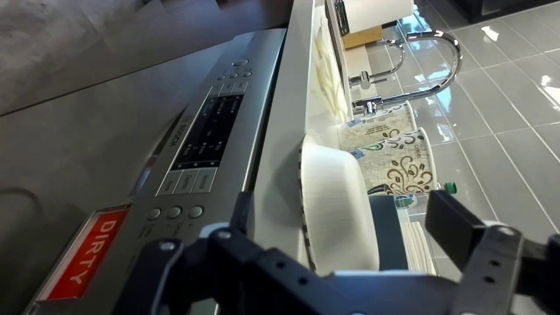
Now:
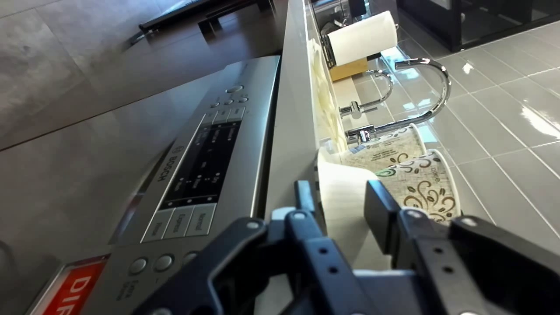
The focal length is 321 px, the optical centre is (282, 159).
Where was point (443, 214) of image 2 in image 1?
[421, 186]
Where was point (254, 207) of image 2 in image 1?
[248, 172]
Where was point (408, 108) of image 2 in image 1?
[419, 80]
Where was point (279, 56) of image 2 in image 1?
[285, 29]
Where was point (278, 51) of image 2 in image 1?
[286, 23]
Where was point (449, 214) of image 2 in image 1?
[426, 187]
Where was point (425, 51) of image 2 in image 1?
[443, 20]
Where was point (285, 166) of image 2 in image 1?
[278, 139]
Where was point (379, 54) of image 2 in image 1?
[395, 22]
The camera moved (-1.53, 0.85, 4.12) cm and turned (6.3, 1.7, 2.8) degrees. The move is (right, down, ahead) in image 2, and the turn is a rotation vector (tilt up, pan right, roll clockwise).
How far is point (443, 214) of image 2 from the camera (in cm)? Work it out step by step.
In image 1: (421, 186)
Lens distortion: small
With the camera's turn undone = (421, 186) rotated by (-6.3, -1.7, -2.8) degrees = (414, 215)
Disparity in x = 414 − 443 = -29 px
Pixels from centre = 414 − 282 = 132 px
Depth = (focal length × move right − pixels from centre × move ahead) ÷ disparity = (321 × (-1.53) − 132 × 4.12) ÷ (-29) = (-491.13 − 543.84) ÷ (-29) = -1034.97 ÷ (-29) = 35.7 cm
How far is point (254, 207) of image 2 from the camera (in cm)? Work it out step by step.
In image 1: (248, 172)
Lens distortion: small
With the camera's turn undone = (248, 172) rotated by (-6.3, -1.7, -2.8) degrees = (239, 210)
Disparity in x = 239 − 254 = -15 px
Pixels from centre = 239 − 282 = -43 px
Depth = (focal length × move right − pixels from centre × move ahead) ÷ disparity = (321 × (-1.53) − (-43) × 4.12) ÷ (-15) = (-491.13 − (-177.16)) ÷ (-15) = -313.97 ÷ (-15) = 20.9 cm
